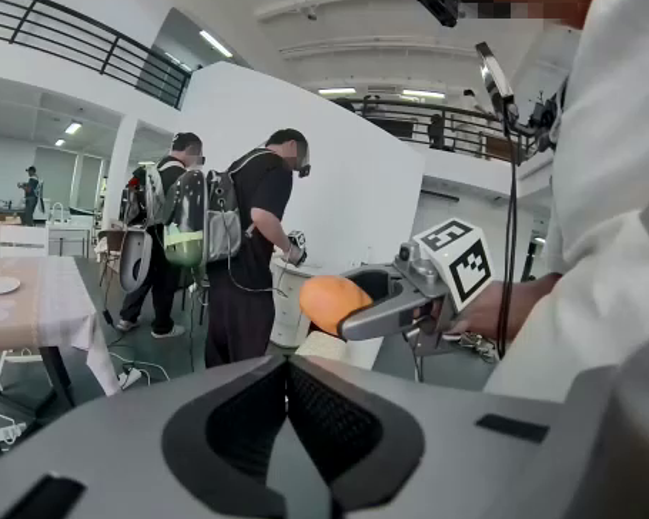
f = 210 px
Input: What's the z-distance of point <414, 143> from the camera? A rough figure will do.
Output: 136 in
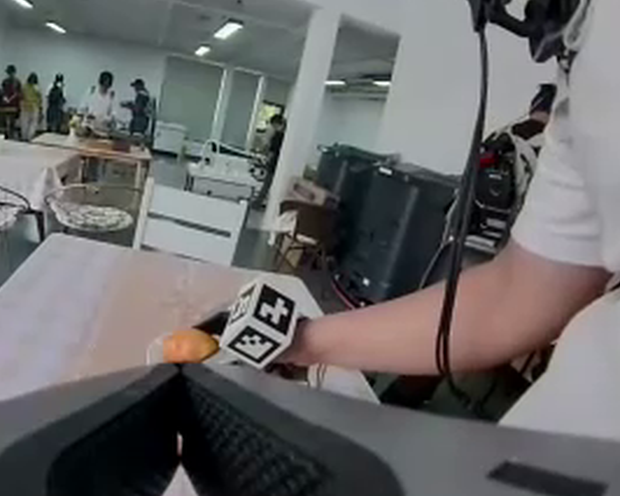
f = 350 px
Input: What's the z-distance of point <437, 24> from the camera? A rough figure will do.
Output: 117 in
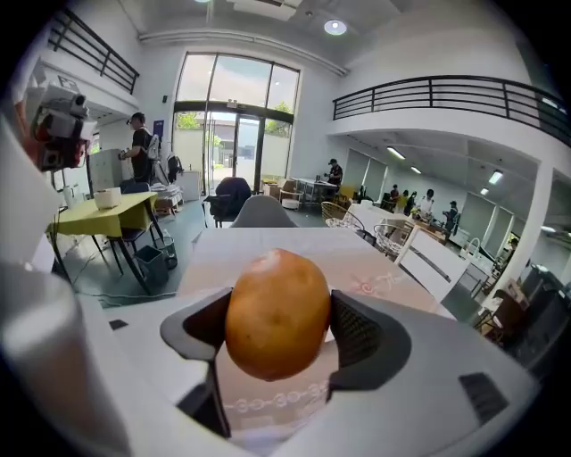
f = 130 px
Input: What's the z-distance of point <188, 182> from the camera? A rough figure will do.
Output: 114 in
